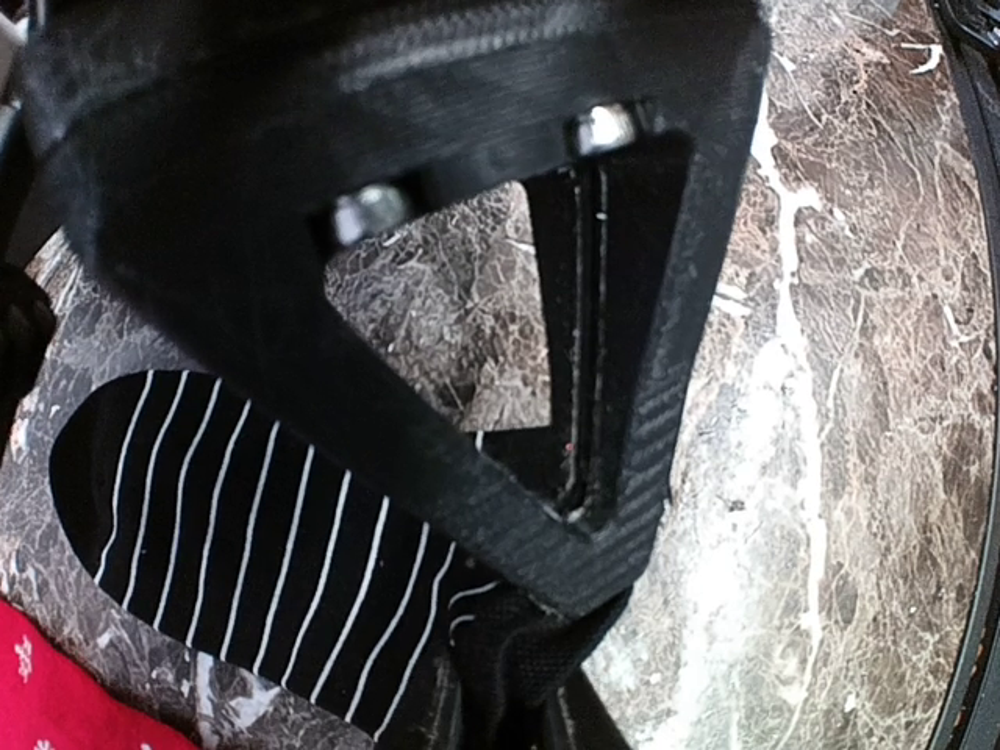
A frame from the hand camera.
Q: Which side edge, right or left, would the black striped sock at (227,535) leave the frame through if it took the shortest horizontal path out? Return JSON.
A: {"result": "left"}
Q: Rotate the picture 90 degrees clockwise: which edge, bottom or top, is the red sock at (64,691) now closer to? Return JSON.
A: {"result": "top"}
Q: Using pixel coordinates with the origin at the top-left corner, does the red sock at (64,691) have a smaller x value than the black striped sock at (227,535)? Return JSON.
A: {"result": "yes"}
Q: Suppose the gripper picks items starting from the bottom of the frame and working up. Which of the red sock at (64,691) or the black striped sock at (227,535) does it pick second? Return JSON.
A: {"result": "the black striped sock"}
